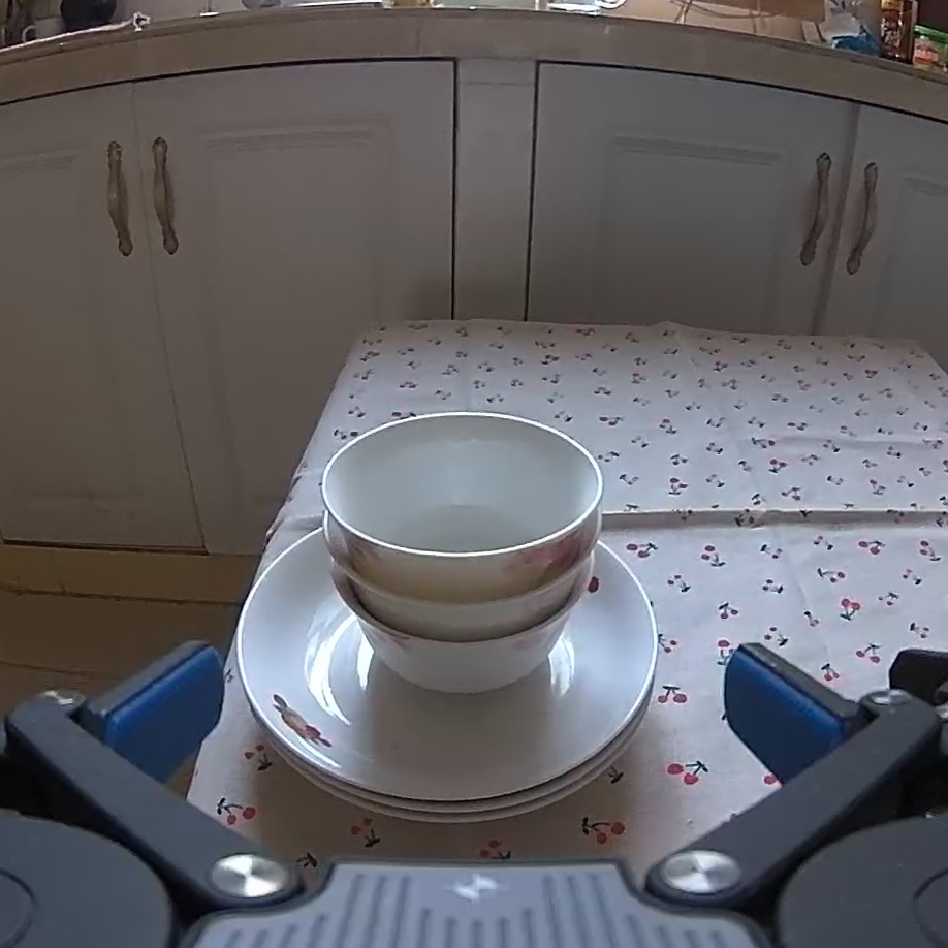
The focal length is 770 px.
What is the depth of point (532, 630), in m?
0.287
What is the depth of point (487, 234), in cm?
86.5
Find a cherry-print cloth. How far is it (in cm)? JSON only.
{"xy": [819, 498], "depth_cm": 48.2}
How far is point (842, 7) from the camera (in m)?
1.029
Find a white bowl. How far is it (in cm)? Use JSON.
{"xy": [445, 507], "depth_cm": 34.2}
